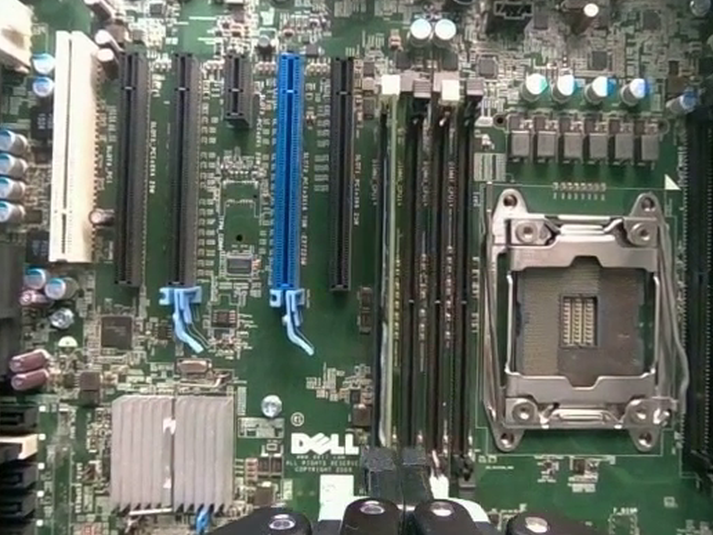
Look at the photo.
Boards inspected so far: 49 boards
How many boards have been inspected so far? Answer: So far, 49 boards have been inspected.
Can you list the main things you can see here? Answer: Circuit board, expansion slots, memory slots, processor socket, heatsink, capacitors, gripper
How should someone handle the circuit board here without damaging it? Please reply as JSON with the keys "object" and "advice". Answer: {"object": "circuit board", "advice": "Ground yourself first, hold it by the edges, and avoid touching the contacts or pins."}
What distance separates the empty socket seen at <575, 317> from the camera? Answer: Somewhere near 215 mm.
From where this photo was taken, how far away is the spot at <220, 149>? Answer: 217 mm or so.
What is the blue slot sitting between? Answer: The long blue slot is between a short black slot on its left and a long black slot on its right.
